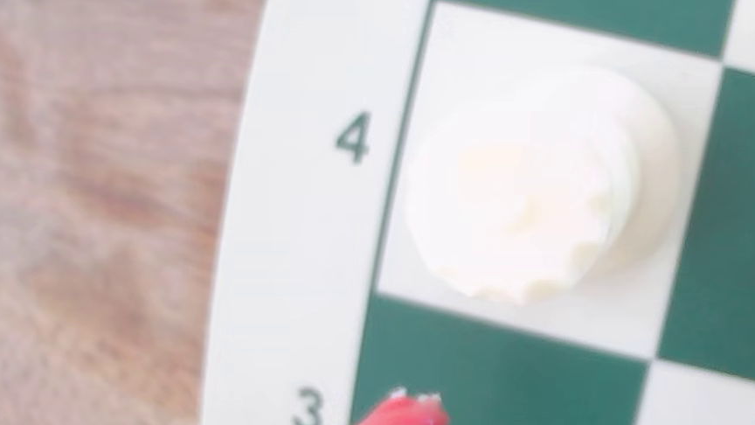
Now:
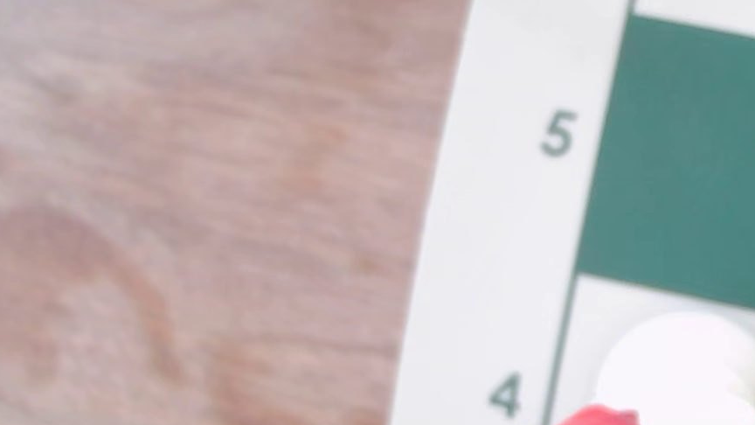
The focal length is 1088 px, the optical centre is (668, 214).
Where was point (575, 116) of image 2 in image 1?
out of view
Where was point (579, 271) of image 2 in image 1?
out of view
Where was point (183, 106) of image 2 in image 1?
out of view
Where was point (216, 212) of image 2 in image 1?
out of view
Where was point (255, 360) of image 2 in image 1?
[103, 116]
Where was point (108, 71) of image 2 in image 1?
out of view
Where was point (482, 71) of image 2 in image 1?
out of view
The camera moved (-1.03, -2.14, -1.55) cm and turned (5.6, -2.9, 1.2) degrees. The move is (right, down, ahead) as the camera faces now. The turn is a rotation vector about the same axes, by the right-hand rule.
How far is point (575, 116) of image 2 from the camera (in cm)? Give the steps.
In image 1: out of view, so can't triangulate
Estimated depth: about 14.7 cm
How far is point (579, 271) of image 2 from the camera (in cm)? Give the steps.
In image 1: out of view, so can't triangulate
Estimated depth: about 14.8 cm
